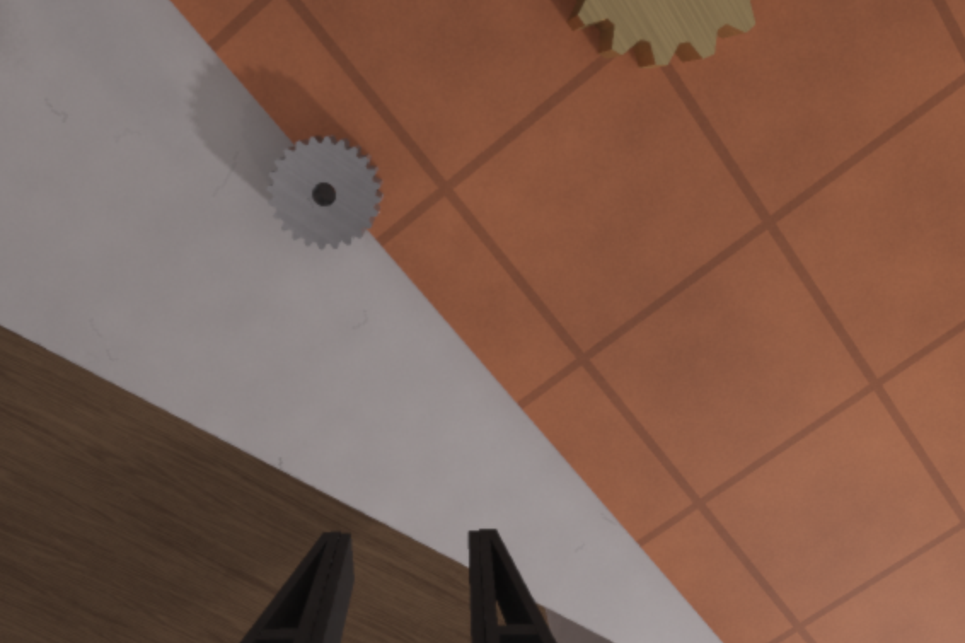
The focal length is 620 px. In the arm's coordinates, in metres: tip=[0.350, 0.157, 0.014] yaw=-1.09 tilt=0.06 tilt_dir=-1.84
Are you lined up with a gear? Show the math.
Gear: pixel (307, 200)
Spot straight below the gripper: (415, 412)
Error right in the image ≈ -0.023 m
Error up in the image ≈ 0.060 m
Image right, in the arm's axes = (cos(yaw), sin(yaw)) = (cos(-1.09), sin(-1.09)) = (0.462, -0.887)
Image up, in the arm's axes = (-sin(yaw), cos(yaw)) = (0.887, 0.462)
Move = error right · image right + error up · image up = -0.023 · (0.462, -0.887) + 0.060 · (0.887, 0.462) = (0.043, 0.048) m
New position = tip + move = (0.350, 0.157) + (0.043, 0.048) = (0.393, 0.205) m
Distance to move = √(0.043² + 0.048²) = 0.064 m
Lined up (within 0.02 m)? 0.064 ≥ 0.02, so no
